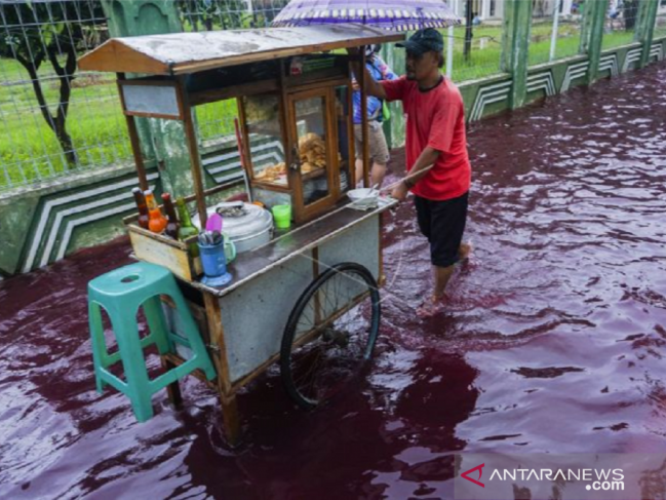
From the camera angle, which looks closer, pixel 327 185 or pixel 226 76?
pixel 226 76

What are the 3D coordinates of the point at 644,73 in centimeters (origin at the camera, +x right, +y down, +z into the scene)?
(819, -463, 1353)

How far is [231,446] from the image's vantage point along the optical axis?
107 inches

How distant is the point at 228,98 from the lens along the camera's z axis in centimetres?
235

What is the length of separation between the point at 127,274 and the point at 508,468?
2025mm

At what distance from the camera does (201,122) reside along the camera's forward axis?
224 inches

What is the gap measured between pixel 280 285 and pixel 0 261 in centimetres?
322

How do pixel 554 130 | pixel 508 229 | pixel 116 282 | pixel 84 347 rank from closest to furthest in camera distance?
pixel 116 282
pixel 84 347
pixel 508 229
pixel 554 130

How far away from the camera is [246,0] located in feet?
19.0

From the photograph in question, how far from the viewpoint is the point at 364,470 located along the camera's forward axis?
8.53 ft

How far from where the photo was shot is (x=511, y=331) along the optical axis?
11.8ft

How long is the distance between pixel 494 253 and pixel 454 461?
2508 mm

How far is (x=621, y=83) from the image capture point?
1234cm

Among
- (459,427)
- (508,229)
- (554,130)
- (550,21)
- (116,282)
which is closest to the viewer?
(116,282)

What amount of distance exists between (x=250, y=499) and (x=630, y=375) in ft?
7.49

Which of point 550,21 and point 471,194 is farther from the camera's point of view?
point 550,21

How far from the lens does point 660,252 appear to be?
4.44 metres

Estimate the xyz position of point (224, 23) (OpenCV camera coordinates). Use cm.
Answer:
(-117, -243, 559)

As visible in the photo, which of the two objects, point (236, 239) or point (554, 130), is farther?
point (554, 130)

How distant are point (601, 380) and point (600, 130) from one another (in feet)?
21.7

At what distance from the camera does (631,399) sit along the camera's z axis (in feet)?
9.43

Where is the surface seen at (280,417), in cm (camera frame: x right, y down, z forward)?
(-30, 95, 296)

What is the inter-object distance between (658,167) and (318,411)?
5.83 m
